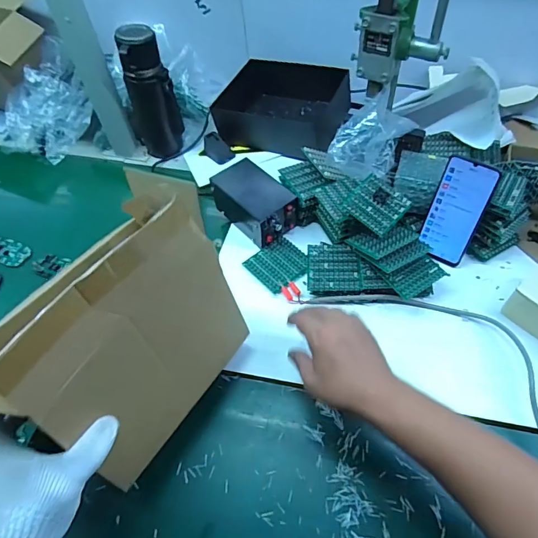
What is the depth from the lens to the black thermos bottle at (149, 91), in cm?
78.2
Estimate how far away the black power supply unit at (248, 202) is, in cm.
70.6
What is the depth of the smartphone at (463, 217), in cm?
63.4
